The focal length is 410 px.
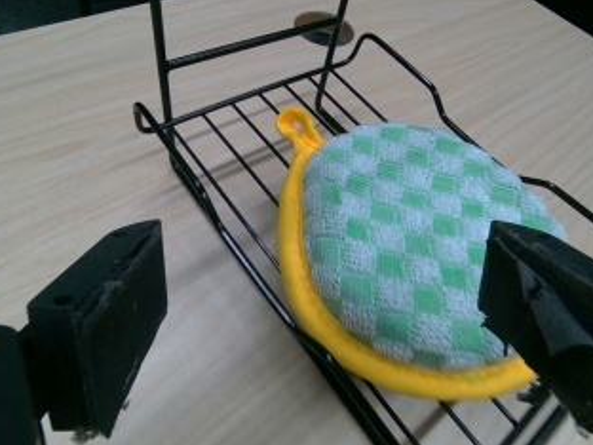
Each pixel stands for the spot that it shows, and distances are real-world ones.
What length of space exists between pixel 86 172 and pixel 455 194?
0.185 meters

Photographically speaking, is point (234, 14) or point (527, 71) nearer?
point (234, 14)

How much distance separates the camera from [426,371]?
14.0cm

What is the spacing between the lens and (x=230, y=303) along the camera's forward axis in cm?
19.2

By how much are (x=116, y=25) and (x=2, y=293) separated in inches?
8.17

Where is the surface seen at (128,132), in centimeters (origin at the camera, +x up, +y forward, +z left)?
(5.3, 23.9, 9.8)

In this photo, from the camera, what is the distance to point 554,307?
74mm

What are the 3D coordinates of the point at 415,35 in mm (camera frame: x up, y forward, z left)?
(157, 347, -100)

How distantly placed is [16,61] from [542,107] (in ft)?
1.225

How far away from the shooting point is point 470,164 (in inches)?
6.89

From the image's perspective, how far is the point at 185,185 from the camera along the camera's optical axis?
0.224 metres

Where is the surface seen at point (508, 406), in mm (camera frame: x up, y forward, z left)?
(-83, 187, -96)

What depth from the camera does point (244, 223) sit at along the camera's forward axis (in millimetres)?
202

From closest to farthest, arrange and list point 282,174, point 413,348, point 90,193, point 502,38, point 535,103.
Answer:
point 413,348, point 90,193, point 282,174, point 535,103, point 502,38

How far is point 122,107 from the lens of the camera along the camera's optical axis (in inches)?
9.82

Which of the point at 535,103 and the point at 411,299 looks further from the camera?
the point at 535,103

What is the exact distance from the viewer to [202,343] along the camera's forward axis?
0.180 m

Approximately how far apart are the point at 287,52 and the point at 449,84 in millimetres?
125

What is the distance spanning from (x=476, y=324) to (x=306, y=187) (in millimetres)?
78

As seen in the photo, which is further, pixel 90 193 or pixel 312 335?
pixel 90 193

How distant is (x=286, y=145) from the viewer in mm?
253

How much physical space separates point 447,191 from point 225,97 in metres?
0.163

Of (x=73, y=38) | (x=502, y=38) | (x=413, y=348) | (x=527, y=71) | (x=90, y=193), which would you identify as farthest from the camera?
(x=502, y=38)
